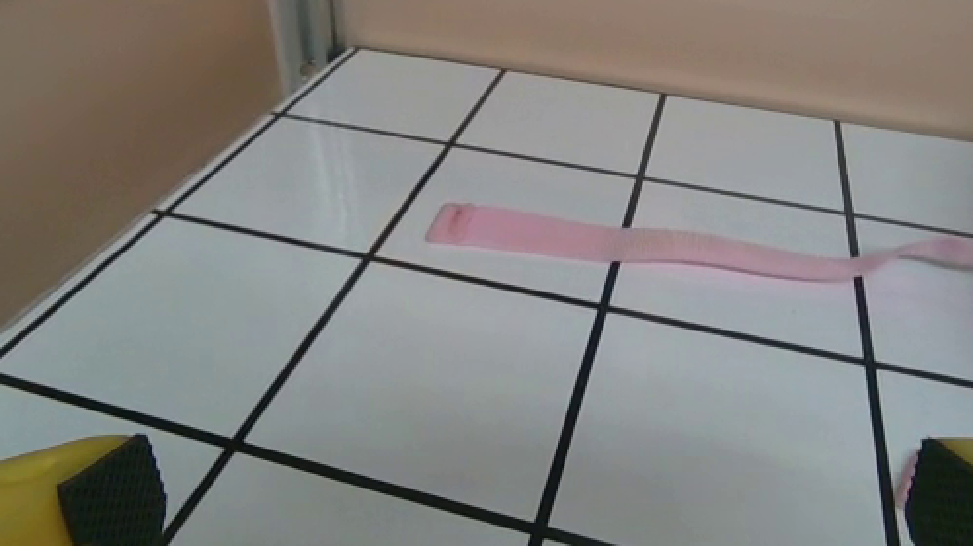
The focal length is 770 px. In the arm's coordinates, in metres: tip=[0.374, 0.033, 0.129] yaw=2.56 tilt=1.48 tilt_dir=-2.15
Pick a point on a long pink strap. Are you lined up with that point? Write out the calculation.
Long pink strap: pixel (683, 246)
Going straight down, the gripper lands: below the picture
Offset right in the picture ~ 0.072 m
Offset up in the picture ~ 0.218 m
Picture right, in the arm's axes = (cos(yaw), sin(yaw)) = (cos(2.56), sin(2.56)) = (-0.836, 0.549)
Picture up, in the arm's axes = (-sin(yaw), cos(yaw)) = (-0.549, -0.836)
Move = offset right * picture right + offset up * picture up = 0.072 * (-0.836, 0.549) + 0.218 * (-0.549, -0.836) = (-0.180, -0.143) m
New position = tip + move = (0.374, 0.033) + (-0.180, -0.143) = (0.194, -0.110) m
Length of the move = sqrt((-0.180)**2 + (-0.143)**2) = 0.230 m
Lined up (within 0.02 m)? 0.230 >= 0.02, so no
